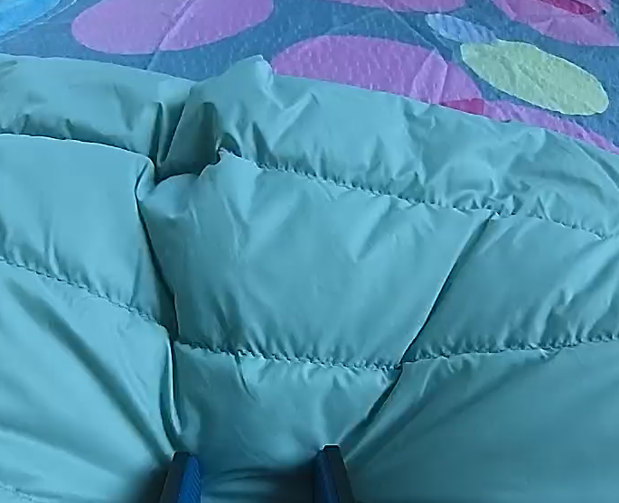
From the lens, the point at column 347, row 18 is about 14 inches away.
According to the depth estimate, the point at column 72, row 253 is 5 inches from the camera.
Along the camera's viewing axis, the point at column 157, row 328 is 5 inches out.
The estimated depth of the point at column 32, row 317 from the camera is 4 inches.
